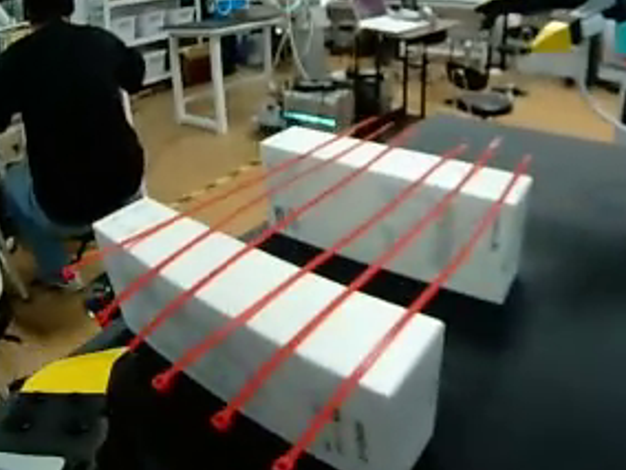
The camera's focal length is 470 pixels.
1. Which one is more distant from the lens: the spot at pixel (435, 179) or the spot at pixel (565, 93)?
The spot at pixel (565, 93).
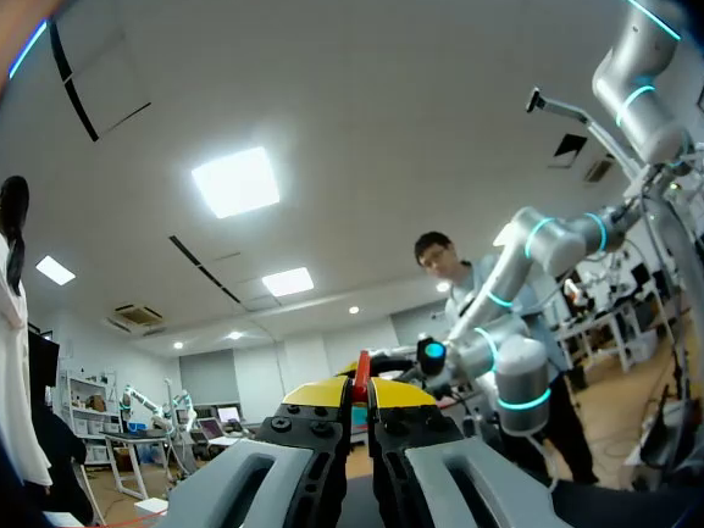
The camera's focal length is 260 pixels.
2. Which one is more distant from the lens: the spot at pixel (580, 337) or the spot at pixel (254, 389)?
The spot at pixel (254, 389).
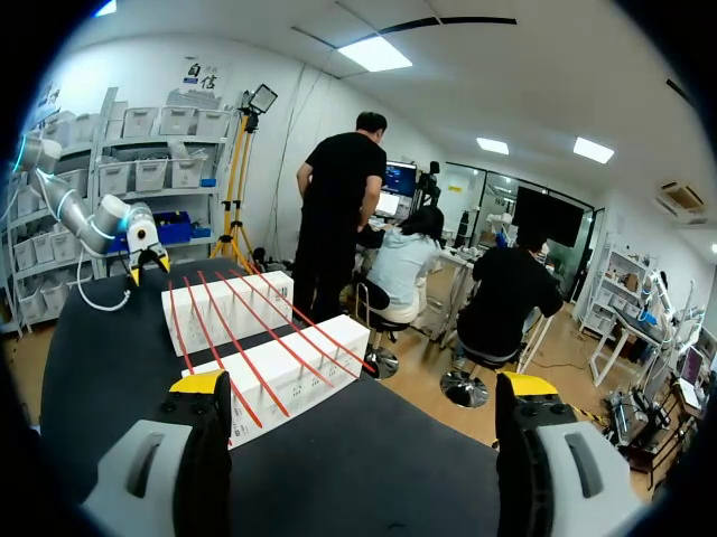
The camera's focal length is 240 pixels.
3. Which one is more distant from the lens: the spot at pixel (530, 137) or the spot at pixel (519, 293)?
The spot at pixel (530, 137).
